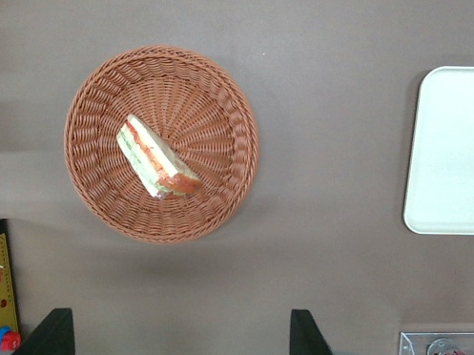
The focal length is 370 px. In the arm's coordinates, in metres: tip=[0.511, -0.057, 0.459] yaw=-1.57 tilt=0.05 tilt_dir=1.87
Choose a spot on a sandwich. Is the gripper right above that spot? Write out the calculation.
Sandwich: pixel (156, 158)
Going straight down, the gripper lands at: (216, 179)
Error right in the picture ≈ -0.078 m
Error up in the picture ≈ 0.041 m
Picture right, in the arm's axes = (cos(yaw), sin(yaw)) = (cos(-1.57), sin(-1.57)) = (0.001, -1.000)
Picture up, in the arm's axes = (-sin(yaw), cos(yaw)) = (1.000, 0.001)
Move = error right · picture right + error up · picture up = -0.078 · (0.001, -1.000) + 0.041 · (1.000, 0.001) = (0.041, 0.078) m
New position = tip + move = (0.511, -0.057) + (0.041, 0.078) = (0.552, 0.021) m
Distance to move = √(0.041² + 0.078²) = 0.088 m
Lined up (within 0.02 m)? 0.088 ≥ 0.02, so no
